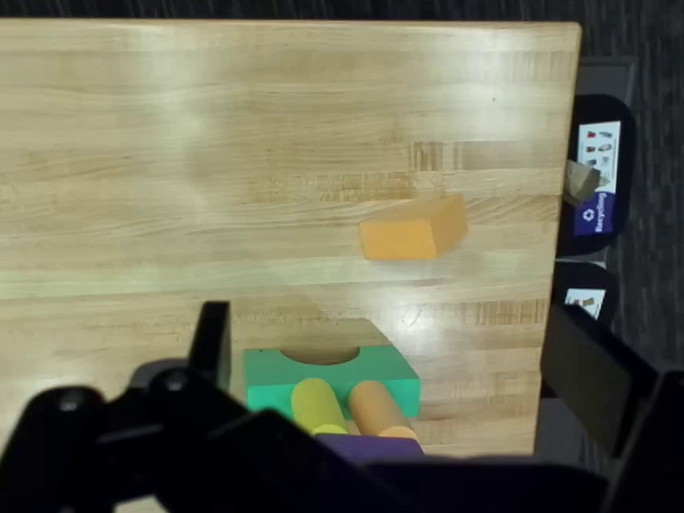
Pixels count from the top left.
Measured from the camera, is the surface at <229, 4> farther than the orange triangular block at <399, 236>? Yes
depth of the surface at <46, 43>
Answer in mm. Close to 462 mm.
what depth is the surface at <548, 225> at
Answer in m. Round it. Roughly 0.59 m.
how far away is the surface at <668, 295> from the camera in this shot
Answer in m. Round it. About 1.85 m.
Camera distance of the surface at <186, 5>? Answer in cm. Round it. Close to 133 cm.
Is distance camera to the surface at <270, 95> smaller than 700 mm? Yes
